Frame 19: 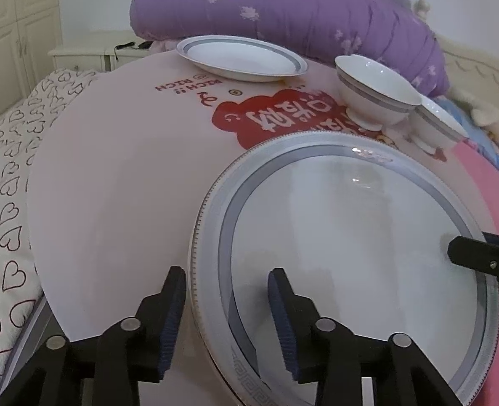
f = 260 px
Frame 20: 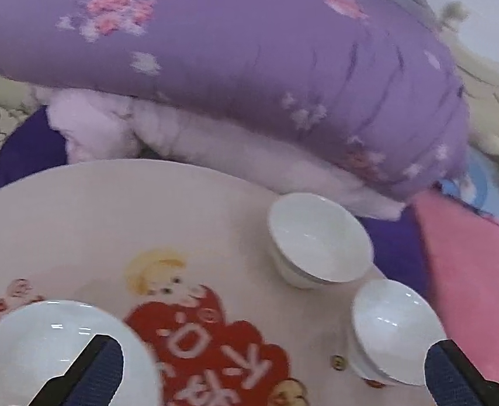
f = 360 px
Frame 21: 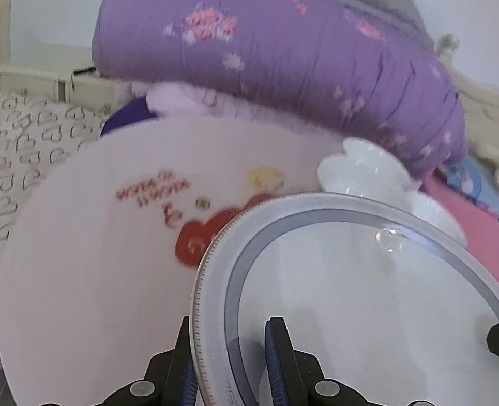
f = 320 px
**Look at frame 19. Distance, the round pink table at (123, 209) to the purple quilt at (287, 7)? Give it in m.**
about 0.640 m

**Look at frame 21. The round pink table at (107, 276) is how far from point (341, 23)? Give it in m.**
about 0.779 m

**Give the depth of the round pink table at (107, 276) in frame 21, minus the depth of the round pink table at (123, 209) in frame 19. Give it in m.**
0.131 m

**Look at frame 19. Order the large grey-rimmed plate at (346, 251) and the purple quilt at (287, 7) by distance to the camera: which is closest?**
the large grey-rimmed plate

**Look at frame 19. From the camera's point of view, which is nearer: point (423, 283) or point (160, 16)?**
point (423, 283)

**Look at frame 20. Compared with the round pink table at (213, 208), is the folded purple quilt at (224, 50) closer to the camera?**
no

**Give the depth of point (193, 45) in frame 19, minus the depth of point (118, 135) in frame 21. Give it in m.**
-0.087 m

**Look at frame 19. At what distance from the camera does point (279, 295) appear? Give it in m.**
about 0.094 m

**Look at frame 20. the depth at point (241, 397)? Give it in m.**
about 0.275 m

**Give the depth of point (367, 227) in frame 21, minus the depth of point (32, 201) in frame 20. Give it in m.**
-0.157 m

